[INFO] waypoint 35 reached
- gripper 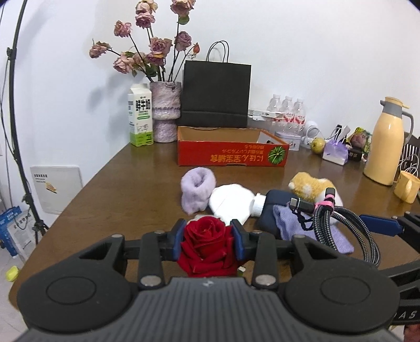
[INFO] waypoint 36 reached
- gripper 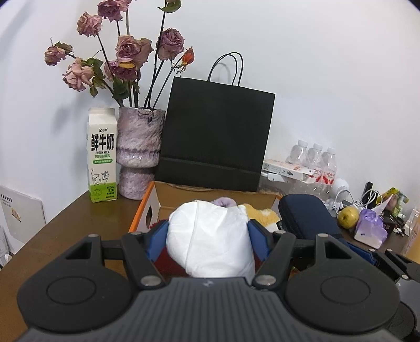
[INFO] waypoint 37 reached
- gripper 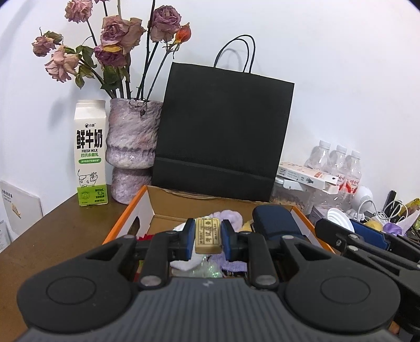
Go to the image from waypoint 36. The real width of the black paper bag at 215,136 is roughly 25.2 cm.
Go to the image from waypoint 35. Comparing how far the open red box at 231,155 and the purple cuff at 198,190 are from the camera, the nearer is the purple cuff.
